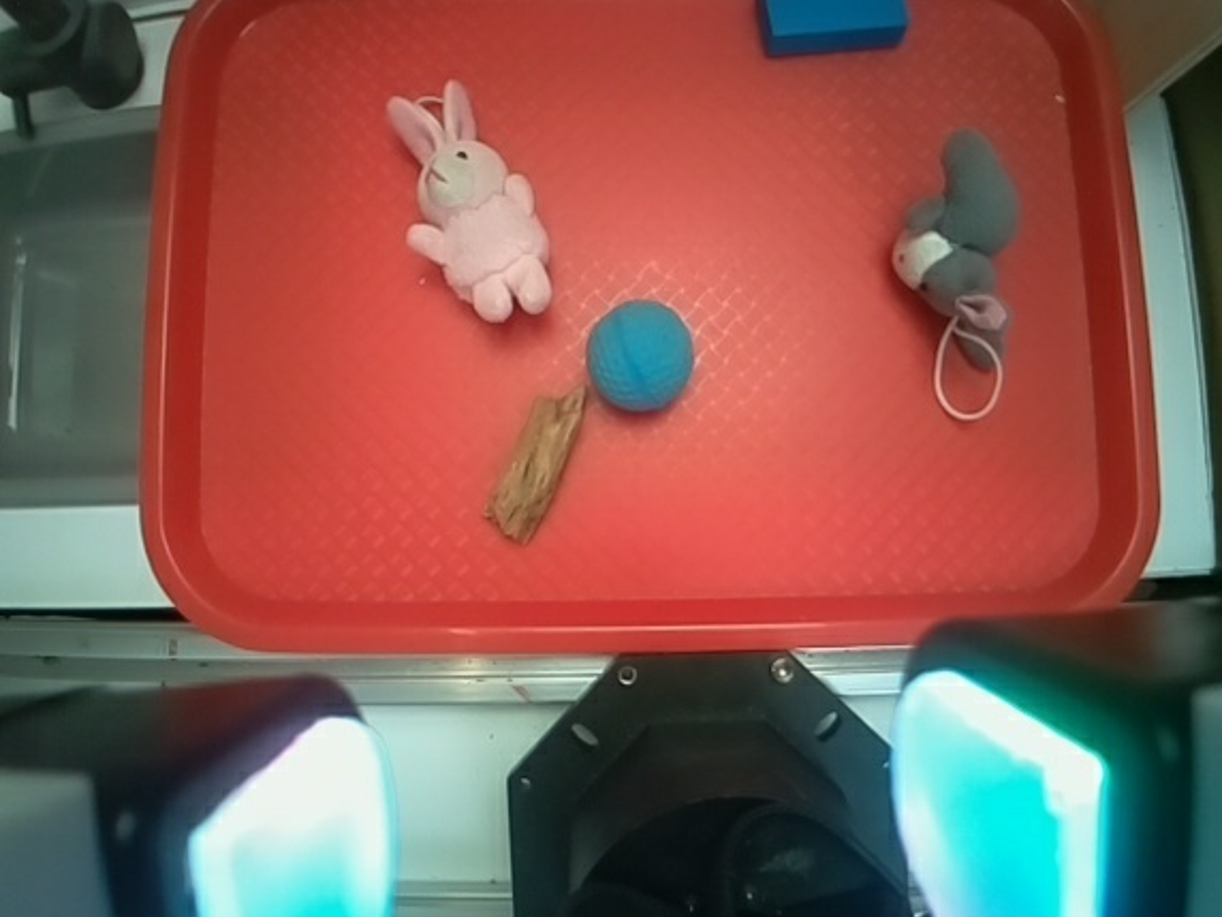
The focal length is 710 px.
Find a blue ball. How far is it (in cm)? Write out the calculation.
Location: (637, 345)
Edge pixels: (640, 302), (640, 411)
Apparent size = 411 - 302 = 109 px
Real size ≈ 3.9 cm
Depth = focal length × real size / apparent size = 710 × 3.9 / 109 = 25.4 cm
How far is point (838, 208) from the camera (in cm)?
28.9
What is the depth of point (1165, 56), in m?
0.26
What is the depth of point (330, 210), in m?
0.28
